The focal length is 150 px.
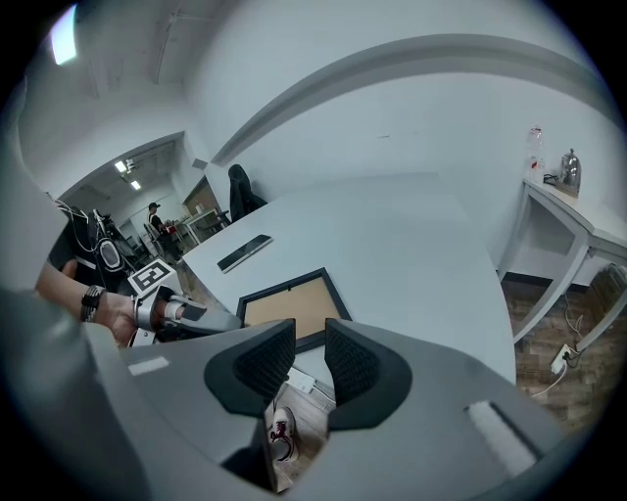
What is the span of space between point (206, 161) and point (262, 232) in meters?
2.328

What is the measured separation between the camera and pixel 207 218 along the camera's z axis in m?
3.709

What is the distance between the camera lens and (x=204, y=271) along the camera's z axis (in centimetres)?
38.3

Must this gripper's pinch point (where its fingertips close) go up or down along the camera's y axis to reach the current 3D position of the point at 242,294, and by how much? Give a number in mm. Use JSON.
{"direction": "down", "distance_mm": 35}

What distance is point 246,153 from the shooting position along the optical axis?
4.848ft

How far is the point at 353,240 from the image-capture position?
314 mm

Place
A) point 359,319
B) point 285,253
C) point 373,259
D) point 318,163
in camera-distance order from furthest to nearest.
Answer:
point 318,163
point 285,253
point 373,259
point 359,319

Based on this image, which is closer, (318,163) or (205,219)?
(318,163)

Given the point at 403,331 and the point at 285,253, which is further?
the point at 285,253

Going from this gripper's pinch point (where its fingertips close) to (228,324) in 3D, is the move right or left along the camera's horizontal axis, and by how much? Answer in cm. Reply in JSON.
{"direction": "left", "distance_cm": 9.8}

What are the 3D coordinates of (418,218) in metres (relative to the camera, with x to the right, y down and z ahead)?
(0.253, -0.072, 0.309)

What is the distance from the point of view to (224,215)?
1.685 m

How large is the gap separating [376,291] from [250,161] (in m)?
1.921

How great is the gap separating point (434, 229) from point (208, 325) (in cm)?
41.6

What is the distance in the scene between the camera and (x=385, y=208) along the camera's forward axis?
40.3 centimetres

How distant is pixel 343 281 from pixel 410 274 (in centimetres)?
10.3

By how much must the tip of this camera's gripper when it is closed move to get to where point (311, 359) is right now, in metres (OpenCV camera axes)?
(0.004, 0.070, 0.033)

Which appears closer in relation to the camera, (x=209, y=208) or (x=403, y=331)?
(x=403, y=331)

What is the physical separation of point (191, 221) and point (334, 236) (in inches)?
143.88

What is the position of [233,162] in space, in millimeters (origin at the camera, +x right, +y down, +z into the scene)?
(-1107, -1182, 1721)

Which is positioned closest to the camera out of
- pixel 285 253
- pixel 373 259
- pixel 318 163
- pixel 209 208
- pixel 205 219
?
pixel 373 259

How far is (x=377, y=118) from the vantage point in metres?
0.668

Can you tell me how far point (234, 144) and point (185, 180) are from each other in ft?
10.281

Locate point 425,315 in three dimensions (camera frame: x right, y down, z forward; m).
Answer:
(0.129, 0.078, 0.138)

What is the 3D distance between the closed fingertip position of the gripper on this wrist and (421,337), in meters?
0.128

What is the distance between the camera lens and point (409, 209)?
1.175 feet

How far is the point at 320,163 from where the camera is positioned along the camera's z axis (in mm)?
1073
